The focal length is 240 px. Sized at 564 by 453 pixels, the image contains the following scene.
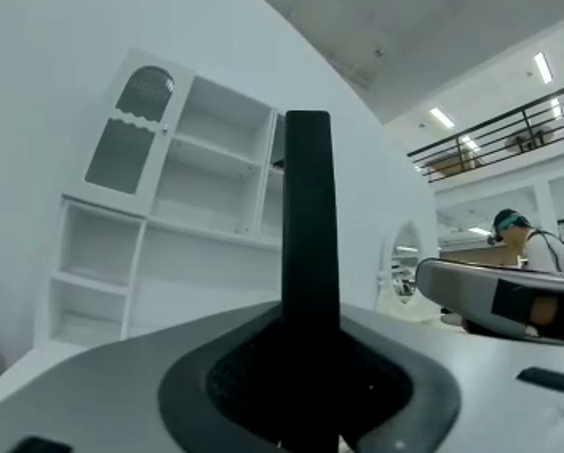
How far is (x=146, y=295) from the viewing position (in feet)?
3.096

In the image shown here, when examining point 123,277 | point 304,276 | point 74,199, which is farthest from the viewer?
point 123,277

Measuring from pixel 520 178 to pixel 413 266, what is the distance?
292.7 centimetres

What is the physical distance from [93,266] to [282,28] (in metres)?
1.994

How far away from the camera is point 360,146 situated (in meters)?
1.754

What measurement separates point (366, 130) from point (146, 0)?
1.866 meters

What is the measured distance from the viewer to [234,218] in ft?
3.859

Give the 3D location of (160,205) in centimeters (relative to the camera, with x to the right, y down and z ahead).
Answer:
(-53.4, -8.0, 101.1)

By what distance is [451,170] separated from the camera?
149.07 inches

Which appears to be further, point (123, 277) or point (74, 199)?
point (123, 277)

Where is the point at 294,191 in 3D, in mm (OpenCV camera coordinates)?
(4, -12, 82)

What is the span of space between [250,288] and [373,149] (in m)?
1.454

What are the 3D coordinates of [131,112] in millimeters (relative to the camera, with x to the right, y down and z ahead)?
(-559, -395, 751)

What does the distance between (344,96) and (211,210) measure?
4.751 ft

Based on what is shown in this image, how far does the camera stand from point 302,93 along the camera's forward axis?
4.985ft

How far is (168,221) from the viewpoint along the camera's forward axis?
81.7 cm

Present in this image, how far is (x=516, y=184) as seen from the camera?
278.3 centimetres

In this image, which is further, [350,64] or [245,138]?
[350,64]

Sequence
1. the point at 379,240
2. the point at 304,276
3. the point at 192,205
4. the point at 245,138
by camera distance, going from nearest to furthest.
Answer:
the point at 304,276, the point at 192,205, the point at 245,138, the point at 379,240

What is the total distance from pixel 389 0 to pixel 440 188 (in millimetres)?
3496

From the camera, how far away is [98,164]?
2.273 ft

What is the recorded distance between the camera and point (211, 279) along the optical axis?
108.9 cm

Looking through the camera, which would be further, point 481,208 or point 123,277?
point 481,208
